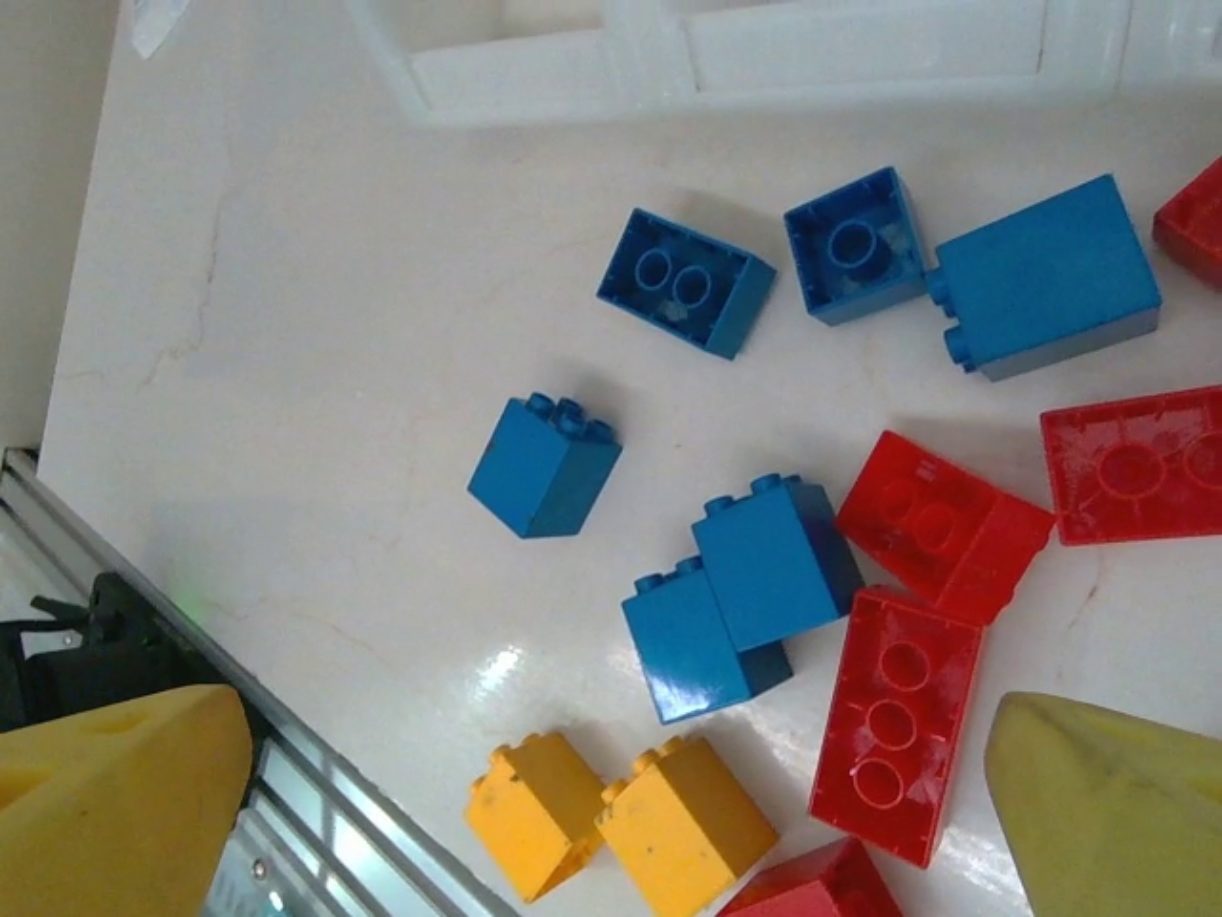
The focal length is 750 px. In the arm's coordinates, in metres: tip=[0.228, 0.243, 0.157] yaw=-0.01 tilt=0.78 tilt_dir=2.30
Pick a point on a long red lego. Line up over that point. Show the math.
Long red lego: at (902, 696)
Going straight down, the gripper lands at: (877, 618)
Offset right in the picture ≈ 0.005 m
Offset up in the picture ≈ -0.020 m
Picture right, in the arm's axes = (cos(yaw), sin(yaw)) = (cos(-0.01), sin(-0.01)) = (1.000, -0.010)
Picture up, in the arm's axes = (-sin(yaw), cos(yaw)) = (0.010, 1.000)
Move = offset right × picture right + offset up × picture up = 0.005 × (1.000, -0.010) + (-0.020) × (0.010, 1.000) = (0.005, -0.020) m
New position = tip + move = (0.228, 0.243) + (0.005, -0.020) = (0.233, 0.223) m
Distance to move = √(0.005² + (-0.020)²) = 0.021 m
Lined up before the move (within 0.02 m)? 0.021 ≥ 0.02, so no
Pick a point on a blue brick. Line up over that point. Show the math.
Blue brick: at (694, 285)
Going straight down, the gripper lands at: (877, 618)
Offset right in the picture ≈ -0.056 m
Offset up in the picture ≈ 0.099 m
Picture right, in the arm's axes = (cos(yaw), sin(yaw)) = (cos(-0.01), sin(-0.01)) = (1.000, -0.010)
Picture up, in the arm's axes = (-sin(yaw), cos(yaw)) = (0.010, 1.000)
Move = offset right × picture right + offset up × picture up = -0.056 × (1.000, -0.010) + 0.099 × (0.010, 1.000) = (-0.055, 0.100) m
New position = tip + move = (0.228, 0.243) + (-0.055, 0.100) = (0.173, 0.343) m
Distance to move = √((-0.055)² + 0.100²) = 0.114 m
Lined up before the move (within 0.02 m)? 0.114 ≥ 0.02, so no
